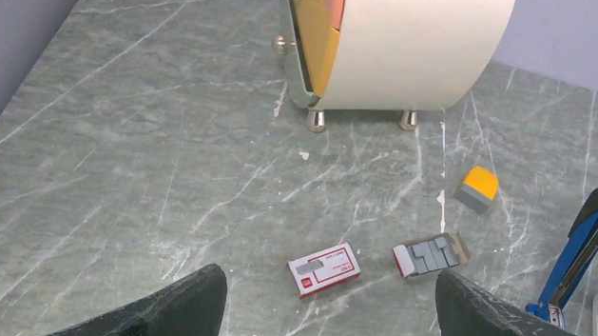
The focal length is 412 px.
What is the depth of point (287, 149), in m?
0.495
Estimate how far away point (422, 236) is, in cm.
47.6
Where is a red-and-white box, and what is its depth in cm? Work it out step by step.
Position in the image: (324, 270)
Edges: (294, 280), (355, 255)
Span in the image = sqrt((355 - 294)**2 + (280 - 255)**2) = 66 px
True span ~ 6.8 cm
Distance from the camera = focal length * true span / span in the image = 412 * 6.8 / 66 = 42.4 cm
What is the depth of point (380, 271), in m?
0.454
